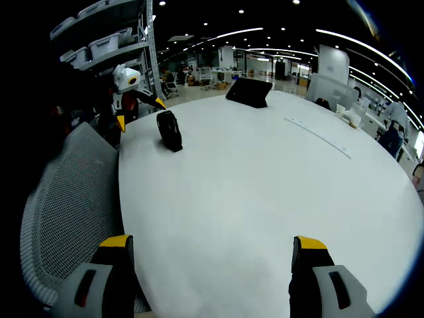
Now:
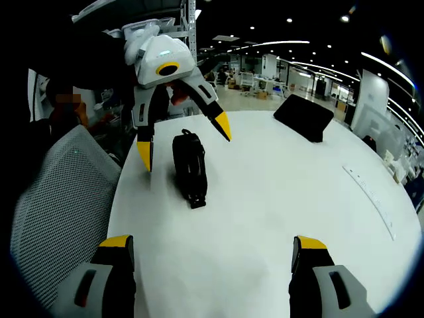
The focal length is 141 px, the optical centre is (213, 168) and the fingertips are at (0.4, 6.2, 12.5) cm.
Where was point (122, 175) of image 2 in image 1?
[120, 153]
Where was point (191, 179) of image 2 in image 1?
[171, 134]
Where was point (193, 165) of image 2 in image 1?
[172, 124]
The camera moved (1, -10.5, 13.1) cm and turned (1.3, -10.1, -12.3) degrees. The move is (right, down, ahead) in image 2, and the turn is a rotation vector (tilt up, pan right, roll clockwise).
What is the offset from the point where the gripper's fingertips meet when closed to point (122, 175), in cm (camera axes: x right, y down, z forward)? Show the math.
Match in image 1: (120, 153)
Lens distortion: too large to triangulate
Estimated depth ≈ 27.6 cm
Right of the camera ≈ -20.9 cm
Down from the camera ≈ 1.6 cm
From the fingertips = (right, down, depth) - fingertips = (-20.9, 1.6, 27.6) - (0.4, 6.2, 12.5) = (-21.3, -4.6, 15.1) cm
Would the fingertips close on that exact spot? no
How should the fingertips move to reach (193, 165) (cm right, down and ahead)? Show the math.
Match in image 1: (172, 124)
Lens distortion: too large to triangulate
Estimated depth ≈ 19.7 cm
Right of the camera = (x - centre x) * depth / focal length = (193 - 213) * 19.7 / 141 = -2.8 cm
Down from the camera = (y - centre y) * depth / focal length = (165 - 168) * 19.7 / 141 = -0.4 cm
From the fingertips = (right, down, depth) - fingertips = (-2.8, -0.4, 19.7) - (0.4, 6.2, 12.5) = (-3.2, -6.6, 7.2) cm
Would the fingertips close on that exact spot? no
